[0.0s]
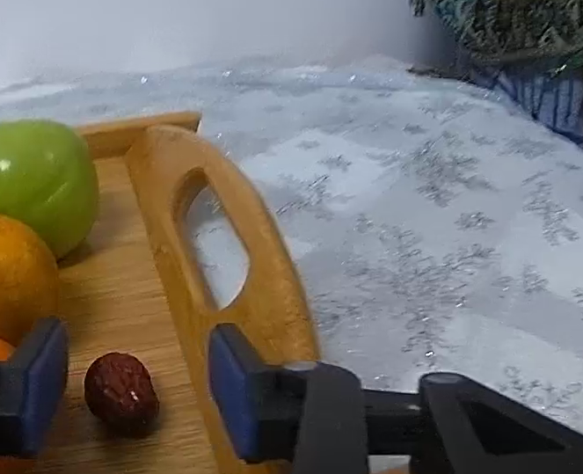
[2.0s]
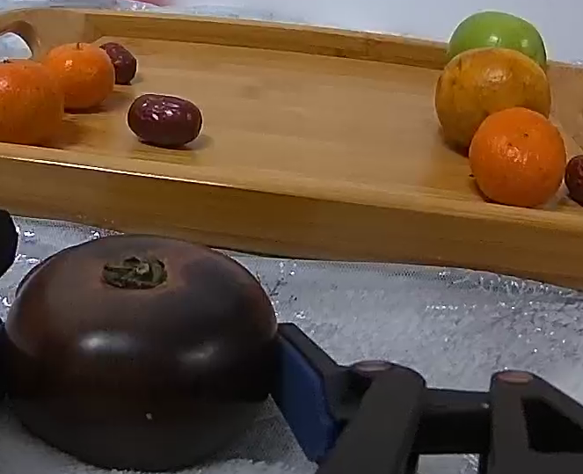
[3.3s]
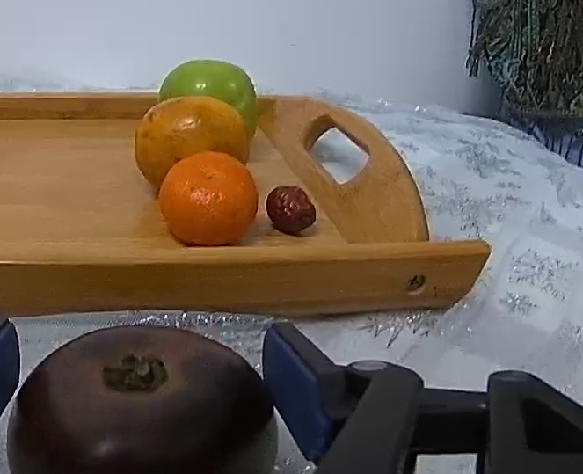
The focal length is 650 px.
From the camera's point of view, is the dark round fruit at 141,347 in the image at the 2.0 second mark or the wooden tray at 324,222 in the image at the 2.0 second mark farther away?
wooden tray
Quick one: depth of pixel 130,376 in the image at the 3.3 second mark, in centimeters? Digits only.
11.6
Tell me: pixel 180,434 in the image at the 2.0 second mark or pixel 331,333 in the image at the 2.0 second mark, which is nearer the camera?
pixel 180,434 in the image at the 2.0 second mark
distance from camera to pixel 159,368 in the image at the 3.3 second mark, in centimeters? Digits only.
11.9
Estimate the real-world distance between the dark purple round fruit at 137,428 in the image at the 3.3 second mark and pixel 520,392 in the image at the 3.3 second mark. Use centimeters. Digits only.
6.3
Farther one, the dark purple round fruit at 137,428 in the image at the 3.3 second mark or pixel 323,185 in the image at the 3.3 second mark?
pixel 323,185 in the image at the 3.3 second mark
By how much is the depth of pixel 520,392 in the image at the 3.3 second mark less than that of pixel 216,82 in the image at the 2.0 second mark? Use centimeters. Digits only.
26.2
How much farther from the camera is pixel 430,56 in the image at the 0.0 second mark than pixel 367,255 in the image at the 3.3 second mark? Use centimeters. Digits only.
50.7
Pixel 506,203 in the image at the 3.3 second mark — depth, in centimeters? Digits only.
37.9
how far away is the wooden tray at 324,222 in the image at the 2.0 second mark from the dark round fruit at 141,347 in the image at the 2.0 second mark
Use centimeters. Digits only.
10.4
